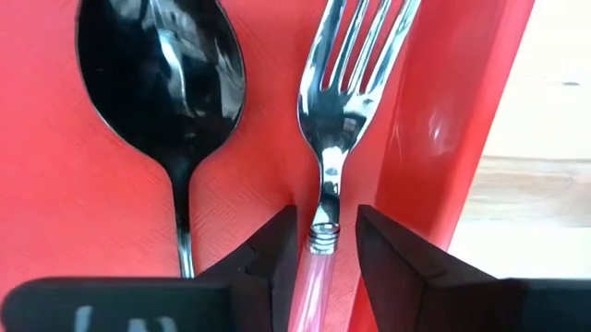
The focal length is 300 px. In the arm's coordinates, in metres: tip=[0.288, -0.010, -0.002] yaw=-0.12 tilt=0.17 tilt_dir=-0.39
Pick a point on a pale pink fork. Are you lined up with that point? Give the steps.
Pale pink fork: at (322, 184)
Going straight down, the gripper lands at: (327, 218)
Error right in the image ~ -0.002 m
Error up in the image ~ 0.015 m
Image right, in the arm's axes = (cos(yaw), sin(yaw)) = (cos(-0.12), sin(-0.12)) = (0.993, -0.120)
Image up, in the arm's axes = (-sin(yaw), cos(yaw)) = (0.120, 0.993)
Move = error right * image right + error up * image up = -0.002 * (0.993, -0.120) + 0.015 * (0.120, 0.993) = (0.000, 0.015) m
Goal = tip + move = (0.288, -0.010) + (0.000, 0.015) = (0.288, 0.005) m
Length of the move = sqrt(0.000**2 + 0.015**2) = 0.015 m
Lined up (within 0.02 m)? 0.015 < 0.02, so yes
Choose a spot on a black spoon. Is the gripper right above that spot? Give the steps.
Black spoon: at (162, 83)
Going straight down, the gripper lands at: (327, 218)
Error right in the image ~ -0.047 m
Error up in the image ~ 0.050 m
Image right, in the arm's axes = (cos(yaw), sin(yaw)) = (cos(-0.12), sin(-0.12)) = (0.993, -0.120)
Image up, in the arm's axes = (-sin(yaw), cos(yaw)) = (0.120, 0.993)
Move = error right * image right + error up * image up = -0.047 * (0.993, -0.120) + 0.050 * (0.120, 0.993) = (-0.041, 0.055) m
Goal = tip + move = (0.288, -0.010) + (-0.041, 0.055) = (0.247, 0.045) m
Length of the move = sqrt((-0.041)**2 + 0.055**2) = 0.069 m
Lined up (within 0.02 m)? 0.069 >= 0.02, so no
